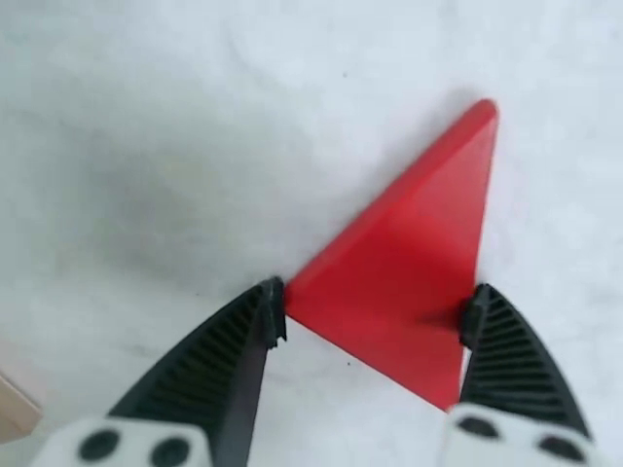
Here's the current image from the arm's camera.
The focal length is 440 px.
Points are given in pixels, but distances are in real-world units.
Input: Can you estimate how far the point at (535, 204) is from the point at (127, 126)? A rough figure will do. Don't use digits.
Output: ninety-five millimetres
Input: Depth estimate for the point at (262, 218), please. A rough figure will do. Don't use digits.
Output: one hundred eight millimetres
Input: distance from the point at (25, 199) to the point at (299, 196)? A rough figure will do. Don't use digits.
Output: sixty-seven millimetres
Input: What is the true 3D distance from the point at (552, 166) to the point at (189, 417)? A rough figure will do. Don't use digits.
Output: ninety-two millimetres
